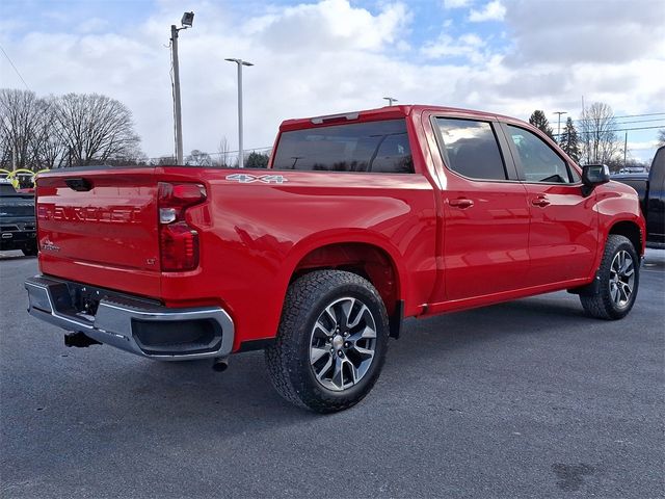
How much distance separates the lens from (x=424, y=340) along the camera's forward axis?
554cm

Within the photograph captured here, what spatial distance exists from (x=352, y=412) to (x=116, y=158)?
79023 mm

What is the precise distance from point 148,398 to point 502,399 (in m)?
2.30

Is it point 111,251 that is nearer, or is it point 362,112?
point 111,251

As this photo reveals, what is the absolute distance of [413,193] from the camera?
13.5ft

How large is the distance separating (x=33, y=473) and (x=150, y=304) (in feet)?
3.19

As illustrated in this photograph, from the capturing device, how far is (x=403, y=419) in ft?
12.0

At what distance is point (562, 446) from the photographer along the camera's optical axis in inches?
129

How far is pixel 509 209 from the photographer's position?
4.84 metres

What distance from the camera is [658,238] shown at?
9.94 m

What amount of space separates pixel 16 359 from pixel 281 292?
2.72 m

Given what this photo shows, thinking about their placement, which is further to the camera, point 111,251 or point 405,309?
point 405,309

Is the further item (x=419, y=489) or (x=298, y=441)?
(x=298, y=441)

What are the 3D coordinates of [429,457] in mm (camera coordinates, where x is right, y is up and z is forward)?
(494, -1059, 3150)

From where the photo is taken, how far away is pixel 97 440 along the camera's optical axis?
3.39 meters

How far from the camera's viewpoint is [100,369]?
15.3ft

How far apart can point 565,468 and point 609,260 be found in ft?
11.3

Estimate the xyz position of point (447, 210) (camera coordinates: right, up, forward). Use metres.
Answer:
(0.80, 0.27, 4.34)

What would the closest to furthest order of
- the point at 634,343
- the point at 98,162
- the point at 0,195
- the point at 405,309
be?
the point at 405,309 < the point at 634,343 < the point at 0,195 < the point at 98,162

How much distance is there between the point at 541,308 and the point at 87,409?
501 cm

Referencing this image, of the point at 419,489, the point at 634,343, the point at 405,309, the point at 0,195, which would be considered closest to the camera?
the point at 419,489

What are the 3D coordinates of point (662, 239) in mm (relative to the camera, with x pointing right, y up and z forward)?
(5259, 157, 9883)

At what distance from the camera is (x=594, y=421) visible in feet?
11.9
